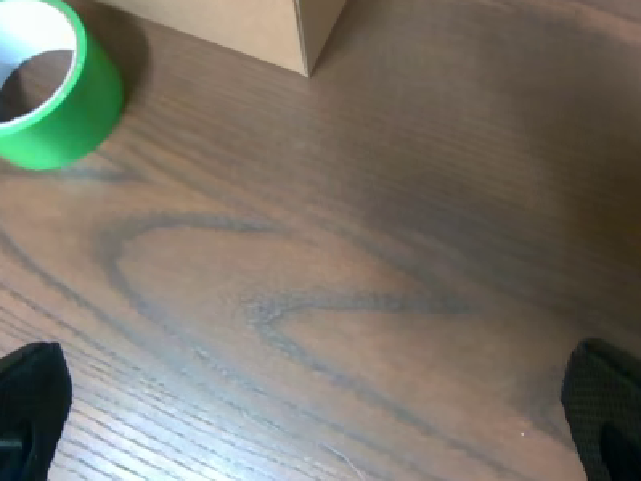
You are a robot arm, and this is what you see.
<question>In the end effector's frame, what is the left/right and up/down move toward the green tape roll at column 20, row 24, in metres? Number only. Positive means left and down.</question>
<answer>[0.174, -0.033]</answer>
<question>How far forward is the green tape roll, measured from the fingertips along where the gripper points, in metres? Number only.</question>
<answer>0.243</answer>
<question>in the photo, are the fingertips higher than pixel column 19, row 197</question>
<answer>no</answer>
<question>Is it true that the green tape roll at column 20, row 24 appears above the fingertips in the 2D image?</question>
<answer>yes</answer>
